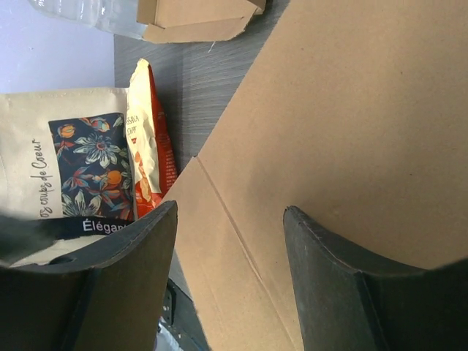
the depth move for the box lid at 351,124 to reach the snack bag at 148,142, relative to the camera, is farther
Horizontally in the image, the box lid at 351,124 is, relative to the snack bag at 148,142, to the right.
